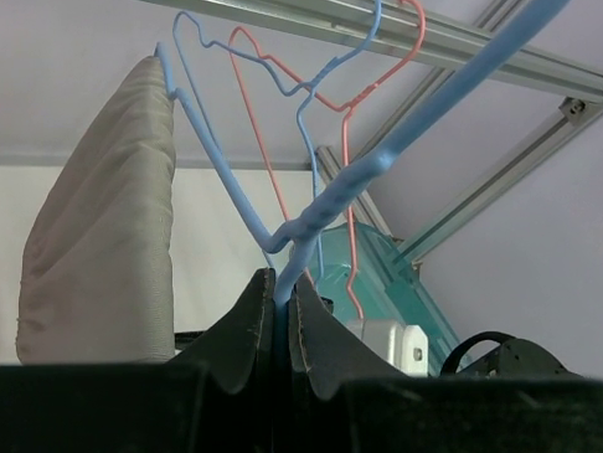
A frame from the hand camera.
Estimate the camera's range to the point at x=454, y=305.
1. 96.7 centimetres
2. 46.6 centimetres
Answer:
1
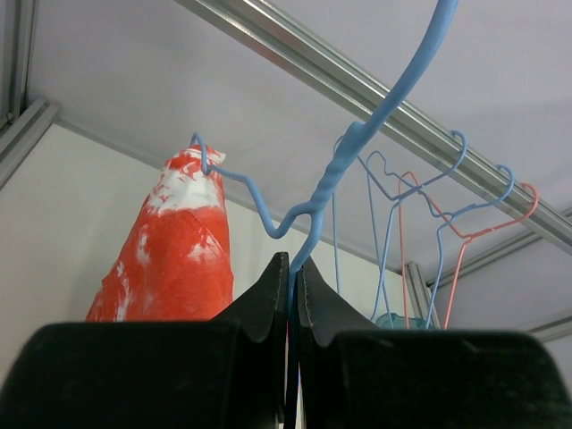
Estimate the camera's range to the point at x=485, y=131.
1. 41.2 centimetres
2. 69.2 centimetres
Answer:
2
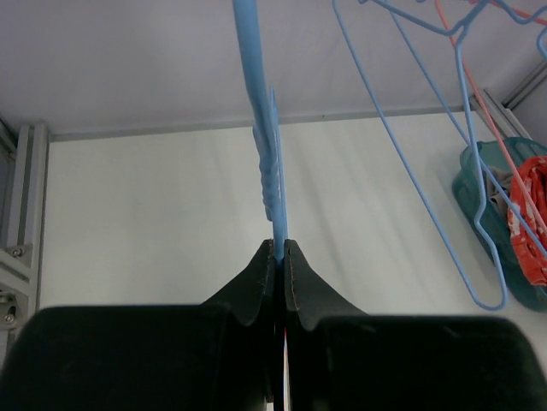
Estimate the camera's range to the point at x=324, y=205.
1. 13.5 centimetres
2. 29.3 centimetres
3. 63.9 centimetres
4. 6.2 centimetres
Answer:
3
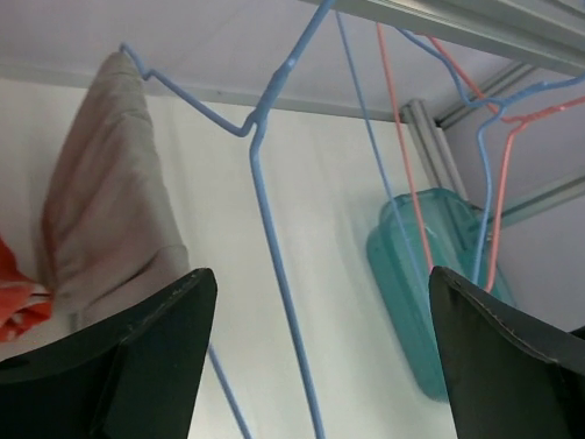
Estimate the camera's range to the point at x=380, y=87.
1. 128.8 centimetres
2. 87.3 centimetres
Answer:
2
